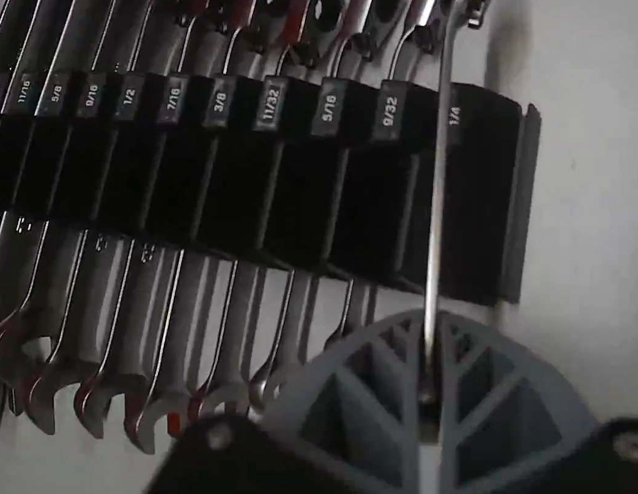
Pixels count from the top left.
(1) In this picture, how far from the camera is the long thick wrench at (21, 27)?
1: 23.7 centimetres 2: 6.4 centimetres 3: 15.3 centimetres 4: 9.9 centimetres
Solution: 1: 23.7 centimetres
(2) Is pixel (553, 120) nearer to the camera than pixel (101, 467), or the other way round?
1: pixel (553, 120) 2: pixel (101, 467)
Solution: 1: pixel (553, 120)
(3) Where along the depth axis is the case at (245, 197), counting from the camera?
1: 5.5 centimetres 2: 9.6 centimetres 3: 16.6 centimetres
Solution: 3: 16.6 centimetres
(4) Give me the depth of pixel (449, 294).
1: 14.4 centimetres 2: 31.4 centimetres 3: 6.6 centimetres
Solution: 1: 14.4 centimetres
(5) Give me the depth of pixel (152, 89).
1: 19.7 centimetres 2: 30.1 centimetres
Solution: 1: 19.7 centimetres
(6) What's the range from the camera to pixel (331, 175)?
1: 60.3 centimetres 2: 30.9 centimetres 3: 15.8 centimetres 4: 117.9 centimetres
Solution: 3: 15.8 centimetres
